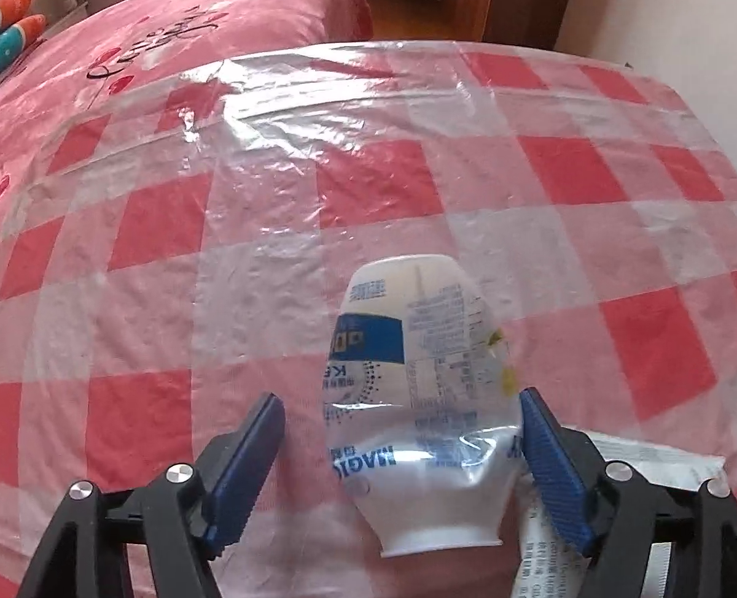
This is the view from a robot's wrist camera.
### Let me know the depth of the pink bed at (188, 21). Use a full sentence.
The pink bed at (188, 21) has a depth from the camera of 55.7 cm.

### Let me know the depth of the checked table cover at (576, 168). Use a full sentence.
The checked table cover at (576, 168) has a depth from the camera of 18.0 cm.

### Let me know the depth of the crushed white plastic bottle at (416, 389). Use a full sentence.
The crushed white plastic bottle at (416, 389) has a depth from the camera of 10.2 cm.

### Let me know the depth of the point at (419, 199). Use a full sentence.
The point at (419, 199) has a depth from the camera of 16.9 cm.

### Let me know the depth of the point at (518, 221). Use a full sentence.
The point at (518, 221) has a depth from the camera of 16.2 cm.

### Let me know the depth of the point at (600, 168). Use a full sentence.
The point at (600, 168) has a depth from the camera of 18.1 cm.

